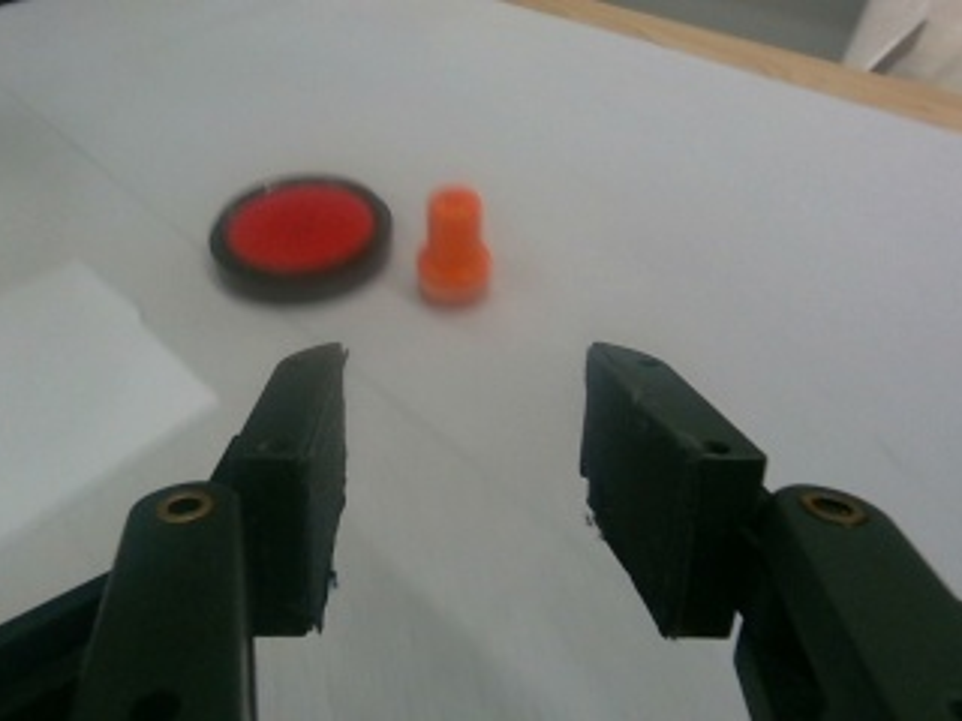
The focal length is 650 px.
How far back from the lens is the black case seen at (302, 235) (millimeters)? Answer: 241mm
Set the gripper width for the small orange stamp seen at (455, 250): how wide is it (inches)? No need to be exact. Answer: 1in
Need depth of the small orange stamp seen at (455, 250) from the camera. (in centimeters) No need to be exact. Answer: 22cm
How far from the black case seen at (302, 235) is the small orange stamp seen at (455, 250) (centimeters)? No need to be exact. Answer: 6cm
